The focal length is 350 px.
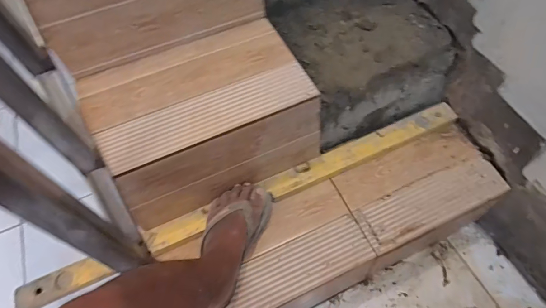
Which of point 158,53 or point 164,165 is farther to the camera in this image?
point 158,53

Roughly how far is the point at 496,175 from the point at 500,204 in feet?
0.313

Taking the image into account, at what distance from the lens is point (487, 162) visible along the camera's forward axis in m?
0.755

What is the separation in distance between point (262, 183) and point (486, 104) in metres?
0.495

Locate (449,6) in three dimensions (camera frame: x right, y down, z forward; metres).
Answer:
(0.360, -0.299, 0.701)

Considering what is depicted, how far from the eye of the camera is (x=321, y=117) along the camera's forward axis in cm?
70.5

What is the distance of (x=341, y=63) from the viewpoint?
722 mm

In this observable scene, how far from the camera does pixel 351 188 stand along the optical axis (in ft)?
2.498

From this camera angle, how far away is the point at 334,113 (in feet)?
2.333

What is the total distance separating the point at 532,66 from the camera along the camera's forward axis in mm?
575

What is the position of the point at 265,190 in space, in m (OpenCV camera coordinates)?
(-0.015, 0.076, 0.734)

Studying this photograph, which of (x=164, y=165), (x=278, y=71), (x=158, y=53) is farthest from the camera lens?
(x=158, y=53)

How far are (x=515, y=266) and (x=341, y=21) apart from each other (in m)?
0.711

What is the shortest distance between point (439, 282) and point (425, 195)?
243 millimetres

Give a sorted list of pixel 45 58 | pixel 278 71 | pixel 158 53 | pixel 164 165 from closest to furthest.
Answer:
pixel 45 58, pixel 164 165, pixel 278 71, pixel 158 53

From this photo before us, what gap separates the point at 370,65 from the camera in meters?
0.715

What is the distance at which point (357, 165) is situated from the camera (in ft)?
2.573

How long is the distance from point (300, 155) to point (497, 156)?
0.428 metres

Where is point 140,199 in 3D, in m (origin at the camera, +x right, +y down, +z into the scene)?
(-0.236, 0.082, 0.643)

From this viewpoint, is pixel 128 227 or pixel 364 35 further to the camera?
pixel 364 35

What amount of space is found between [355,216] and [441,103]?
1.190ft

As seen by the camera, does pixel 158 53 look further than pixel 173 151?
Yes

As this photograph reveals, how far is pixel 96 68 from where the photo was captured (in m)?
0.713
